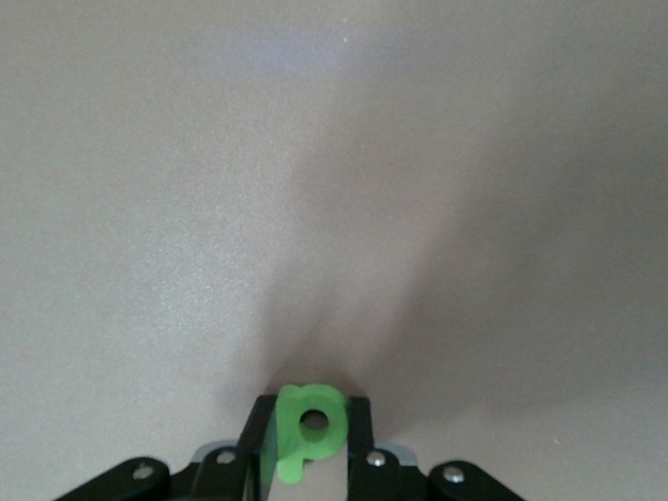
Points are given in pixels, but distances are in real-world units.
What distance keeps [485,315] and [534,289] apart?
0.059ft

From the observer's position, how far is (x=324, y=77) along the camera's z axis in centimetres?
14.5

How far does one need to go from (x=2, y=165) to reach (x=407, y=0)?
0.478 feet

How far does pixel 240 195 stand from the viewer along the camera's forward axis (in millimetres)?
152

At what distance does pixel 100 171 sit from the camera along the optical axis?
15.6 centimetres

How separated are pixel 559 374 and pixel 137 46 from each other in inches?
6.95

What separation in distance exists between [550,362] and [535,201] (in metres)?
0.054

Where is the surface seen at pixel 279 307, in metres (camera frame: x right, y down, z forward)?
(-0.019, 0.020, 0.156)

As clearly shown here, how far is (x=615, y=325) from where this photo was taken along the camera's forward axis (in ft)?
0.479

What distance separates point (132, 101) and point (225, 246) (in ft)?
0.184

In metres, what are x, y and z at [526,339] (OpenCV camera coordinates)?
(0.064, 0.030, 0.149)

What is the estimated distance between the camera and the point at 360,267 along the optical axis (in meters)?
0.152

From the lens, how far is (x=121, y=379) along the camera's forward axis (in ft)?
0.542

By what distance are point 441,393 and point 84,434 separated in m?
0.133

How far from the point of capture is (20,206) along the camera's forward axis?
0.525 feet

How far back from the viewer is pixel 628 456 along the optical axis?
15.1 centimetres

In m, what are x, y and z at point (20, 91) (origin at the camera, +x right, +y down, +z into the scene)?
(-0.105, -0.053, 0.155)

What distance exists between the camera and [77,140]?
15.5 cm
